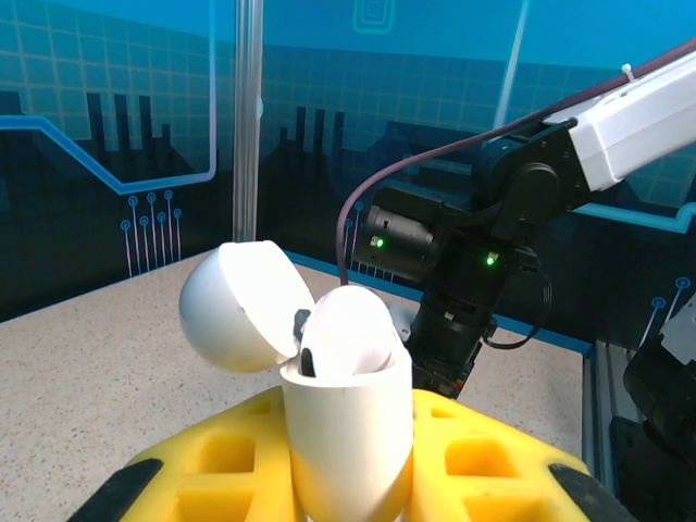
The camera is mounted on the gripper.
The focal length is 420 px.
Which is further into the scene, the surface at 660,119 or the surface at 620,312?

The surface at 620,312

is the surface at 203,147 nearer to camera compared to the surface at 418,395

No

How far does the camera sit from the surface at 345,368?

6.7 cm

